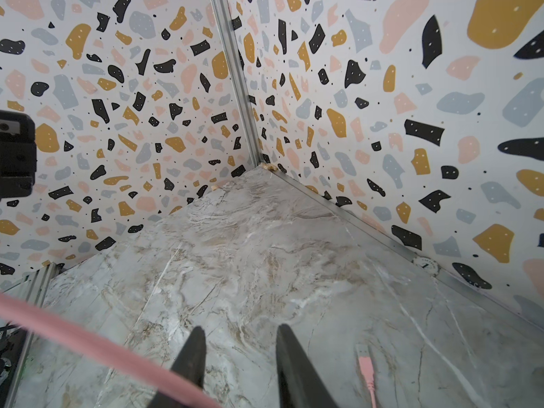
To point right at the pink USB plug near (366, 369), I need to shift 17 cm right and 23 cm down.
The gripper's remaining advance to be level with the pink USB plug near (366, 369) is 12 cm.
